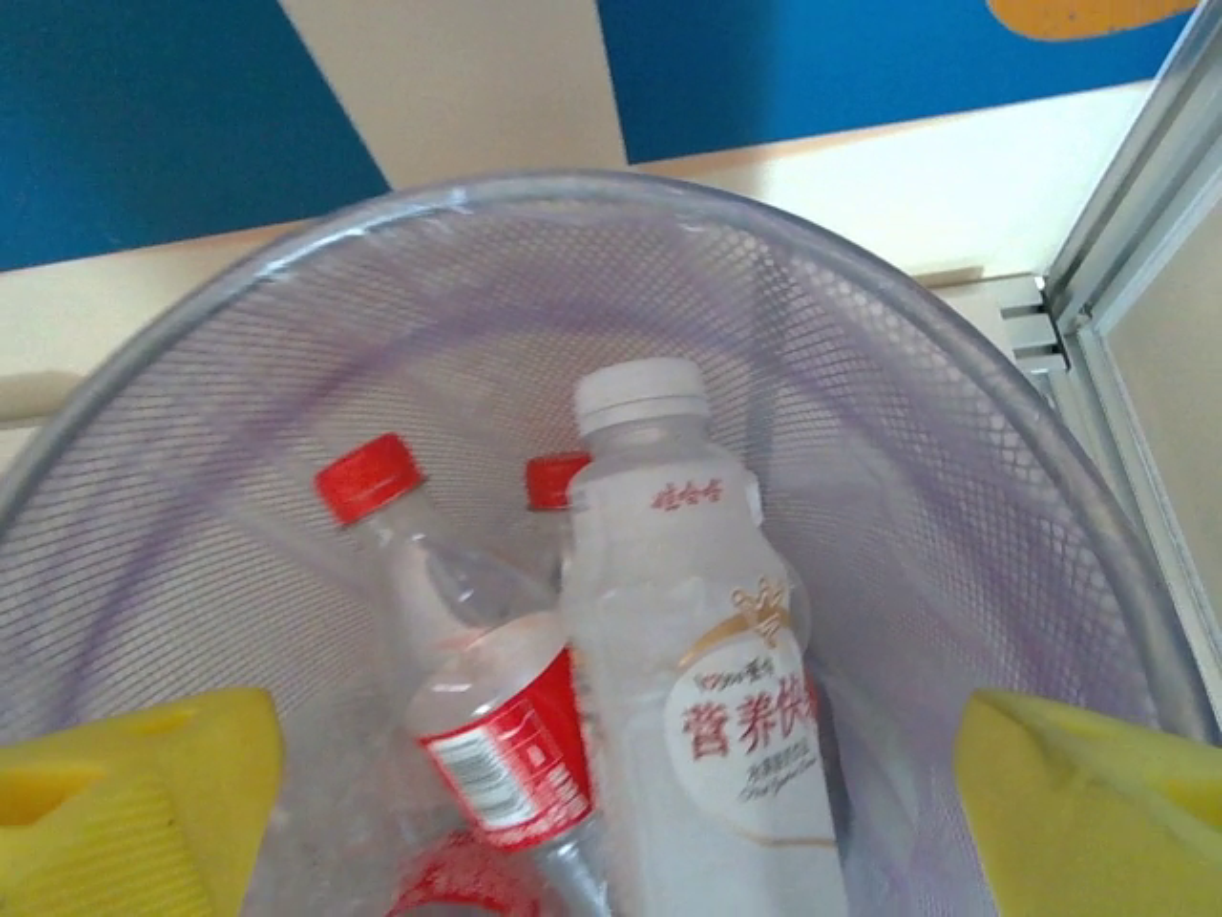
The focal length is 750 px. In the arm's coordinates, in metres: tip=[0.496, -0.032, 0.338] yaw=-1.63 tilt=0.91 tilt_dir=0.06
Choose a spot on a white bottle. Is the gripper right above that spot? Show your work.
White bottle: pixel (711, 791)
Going straight down, the gripper lands at: (676, 764)
Error right in the picture ≈ 0.008 m
Error up in the picture ≈ -0.007 m
Picture right, in the arm's axes = (cos(yaw), sin(yaw)) = (cos(-1.63), sin(-1.63)) = (-0.059, -0.998)
Picture up, in the arm's axes = (-sin(yaw), cos(yaw)) = (0.998, -0.059)
Move = error right × picture right + error up × picture up = 0.008 × (-0.059, -0.998) + (-0.007) × (0.998, -0.059) = (-0.007, -0.008) m
Target = tip + move = (0.496, -0.032) + (-0.007, -0.008) = (0.489, -0.040) m
Length of the move = √((-0.007)² + (-0.008)²) = 0.011 m
Lined up (within 0.02 m)? 0.011 < 0.02, so yes
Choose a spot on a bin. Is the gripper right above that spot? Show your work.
Bin: pixel (176, 562)
Going straight down, the gripper lands at: (676, 764)
Error right in the picture ≈ -0.140 m
Error up in the picture ≈ 0.052 m
Picture right, in the arm's axes = (cos(yaw), sin(yaw)) = (cos(-1.63), sin(-1.63)) = (-0.059, -0.998)
Picture up, in the arm's axes = (-sin(yaw), cos(yaw)) = (0.998, -0.059)
Move = error right × picture right + error up × picture up = -0.140 × (-0.059, -0.998) + 0.052 × (0.998, -0.059) = (0.060, 0.137) m
Target = tip + move = (0.496, -0.032) + (0.060, 0.137) = (0.556, 0.105) m
Length of the move = √(0.060² + 0.137²) = 0.150 m
Lined up (within 0.02 m)? 0.150 ≥ 0.02, so no
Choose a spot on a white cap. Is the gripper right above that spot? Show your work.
White cap: pixel (663, 386)
Going straight down, the gripper lands at: (676, 764)
Error right in the picture ≈ 0.000 m
Error up in the picture ≈ 0.100 m
Picture right, in the arm's axes = (cos(yaw), sin(yaw)) = (cos(-1.63), sin(-1.63)) = (-0.059, -0.998)
Picture up, in the arm's axes = (-sin(yaw), cos(yaw)) = (0.998, -0.059)
Move = error right × picture right + error up × picture up = 0.000 × (-0.059, -0.998) + 0.100 × (0.998, -0.059) = (0.100, -0.006) m
Target = tip + move = (0.496, -0.032) + (0.100, -0.006) = (0.596, -0.038) m
Length of the move = √(0.100² + (-0.006)²) = 0.100 m
Lined up (within 0.02 m)? 0.100 ≥ 0.02, so no
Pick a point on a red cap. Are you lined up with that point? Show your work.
Red cap: pixel (375, 472)
Going straight down, the gripper lands at: (676, 764)
Error right in the picture ≈ -0.086 m
Error up in the picture ≈ 0.079 m
Picture right, in the arm's axes = (cos(yaw), sin(yaw)) = (cos(-1.63), sin(-1.63)) = (-0.059, -0.998)
Picture up, in the arm's axes = (-sin(yaw), cos(yaw)) = (0.998, -0.059)
Move = error right × picture right + error up × picture up = -0.086 × (-0.059, -0.998) + 0.079 × (0.998, -0.059) = (0.084, 0.081) m
Target = tip + move = (0.496, -0.032) + (0.084, 0.081) = (0.580, 0.049) m
Length of the move = √(0.084² + 0.081²) = 0.117 m
Lined up (within 0.02 m)? 0.117 ≥ 0.02, so no
